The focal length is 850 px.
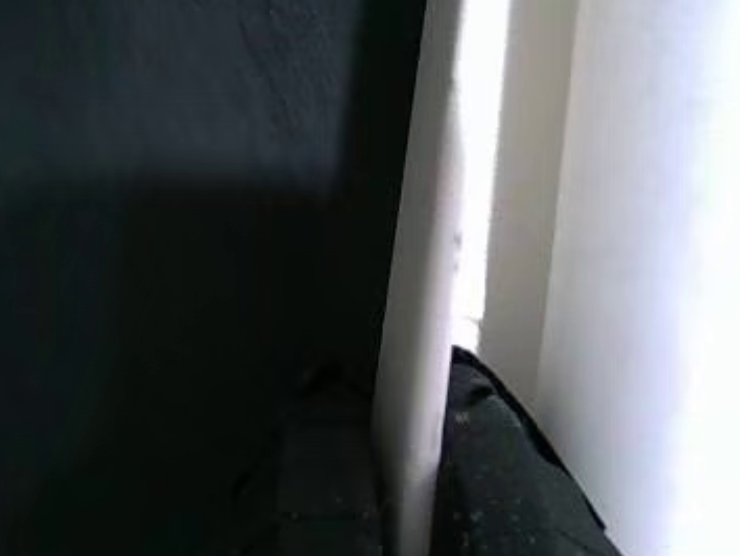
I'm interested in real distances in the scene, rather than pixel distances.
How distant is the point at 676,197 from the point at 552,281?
0.051 feet

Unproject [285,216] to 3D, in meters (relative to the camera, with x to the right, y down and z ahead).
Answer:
(-0.011, -0.008, 0.110)

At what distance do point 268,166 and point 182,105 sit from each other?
1.4 centimetres

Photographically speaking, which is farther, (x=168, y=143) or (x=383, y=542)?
(x=168, y=143)

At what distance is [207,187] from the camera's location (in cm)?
10.9

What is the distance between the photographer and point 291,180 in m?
0.110

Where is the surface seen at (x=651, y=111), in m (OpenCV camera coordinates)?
(0.030, -0.018, 0.093)

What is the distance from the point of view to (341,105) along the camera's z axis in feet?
0.360

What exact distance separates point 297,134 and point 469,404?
0.160ft

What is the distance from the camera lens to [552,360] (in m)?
0.094

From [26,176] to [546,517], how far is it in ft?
0.255

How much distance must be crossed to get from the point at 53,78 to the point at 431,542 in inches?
2.98

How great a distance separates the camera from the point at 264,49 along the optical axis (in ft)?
0.357

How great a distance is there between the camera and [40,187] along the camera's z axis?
0.353ft

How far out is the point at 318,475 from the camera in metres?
0.070

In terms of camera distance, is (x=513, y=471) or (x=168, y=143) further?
(x=168, y=143)

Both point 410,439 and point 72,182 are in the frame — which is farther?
point 72,182

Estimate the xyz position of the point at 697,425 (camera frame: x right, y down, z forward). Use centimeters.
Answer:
(3.5, 1.6, 9.3)

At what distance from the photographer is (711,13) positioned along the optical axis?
0.300 feet

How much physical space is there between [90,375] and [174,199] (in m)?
0.026

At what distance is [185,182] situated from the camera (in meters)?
0.109
